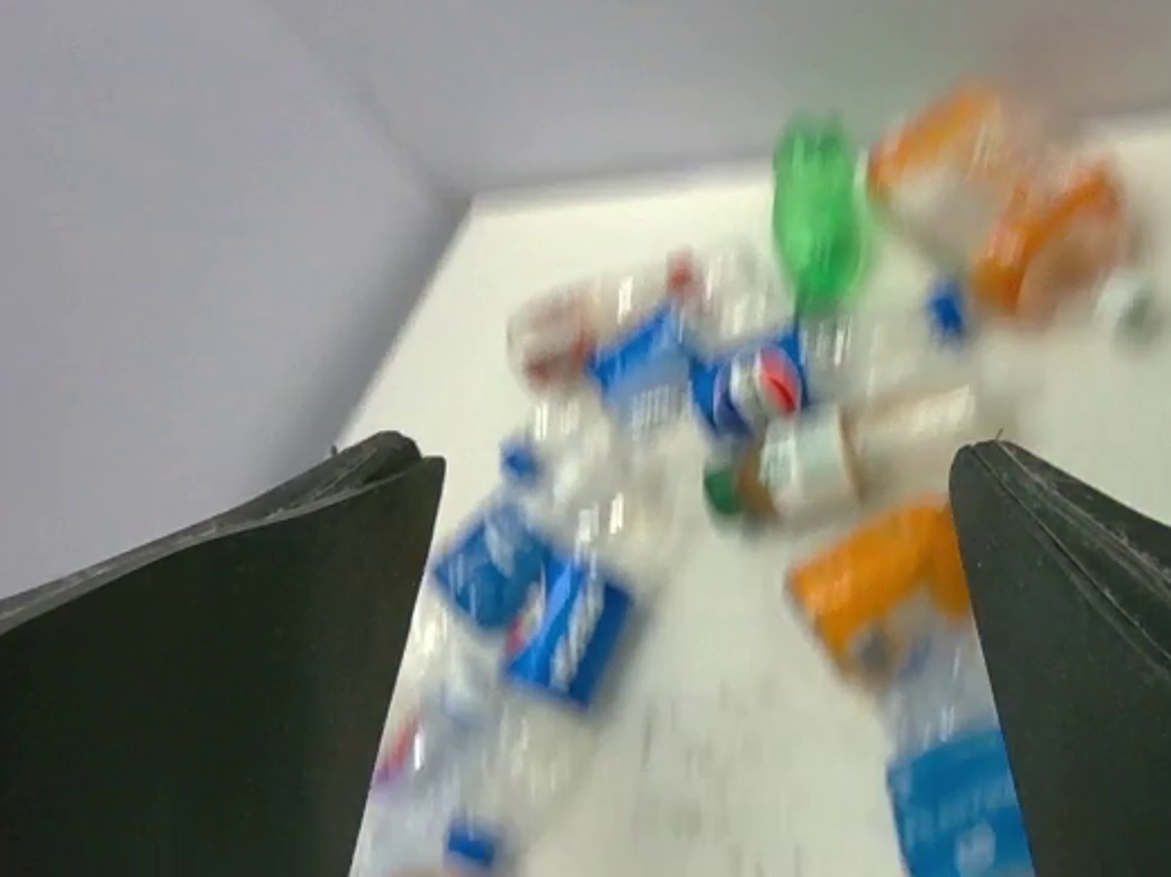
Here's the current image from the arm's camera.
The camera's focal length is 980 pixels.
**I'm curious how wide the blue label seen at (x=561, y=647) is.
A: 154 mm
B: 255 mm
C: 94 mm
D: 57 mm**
D

